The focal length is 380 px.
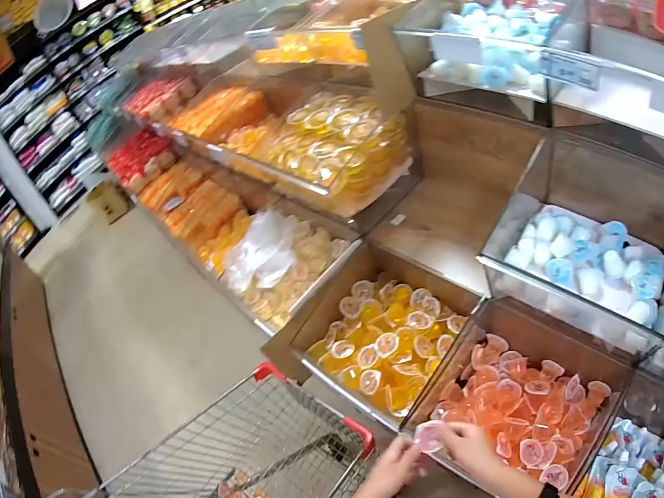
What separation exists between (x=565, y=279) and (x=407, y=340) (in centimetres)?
33.2

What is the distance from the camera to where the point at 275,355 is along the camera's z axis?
0.79 meters

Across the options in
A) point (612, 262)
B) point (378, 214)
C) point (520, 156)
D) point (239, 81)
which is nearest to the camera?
point (612, 262)

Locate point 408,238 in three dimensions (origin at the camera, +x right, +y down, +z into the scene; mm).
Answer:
(165, -23, 815)

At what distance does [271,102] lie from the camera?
121.7 cm

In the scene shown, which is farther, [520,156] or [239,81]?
[239,81]

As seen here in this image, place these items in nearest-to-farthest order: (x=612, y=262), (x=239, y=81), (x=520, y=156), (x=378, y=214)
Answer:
(x=612, y=262) < (x=520, y=156) < (x=378, y=214) < (x=239, y=81)

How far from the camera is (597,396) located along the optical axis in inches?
21.40

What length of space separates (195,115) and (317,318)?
0.85 meters

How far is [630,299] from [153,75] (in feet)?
7.90

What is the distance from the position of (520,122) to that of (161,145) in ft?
5.10

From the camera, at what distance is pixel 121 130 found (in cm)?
239.6

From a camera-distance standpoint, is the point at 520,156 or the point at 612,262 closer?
the point at 612,262

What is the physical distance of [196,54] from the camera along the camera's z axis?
149.2 centimetres

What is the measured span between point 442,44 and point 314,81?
0.50 meters

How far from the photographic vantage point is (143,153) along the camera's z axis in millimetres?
1687

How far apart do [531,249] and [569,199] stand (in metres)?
0.22

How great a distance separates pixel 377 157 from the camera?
817 mm

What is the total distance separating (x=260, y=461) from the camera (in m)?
0.97

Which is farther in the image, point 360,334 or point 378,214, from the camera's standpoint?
point 378,214

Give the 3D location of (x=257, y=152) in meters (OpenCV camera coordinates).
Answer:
(-0.191, -0.240, 0.923)

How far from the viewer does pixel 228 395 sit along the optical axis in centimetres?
86.8

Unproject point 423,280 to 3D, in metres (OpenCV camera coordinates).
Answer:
(0.198, 0.068, 0.809)
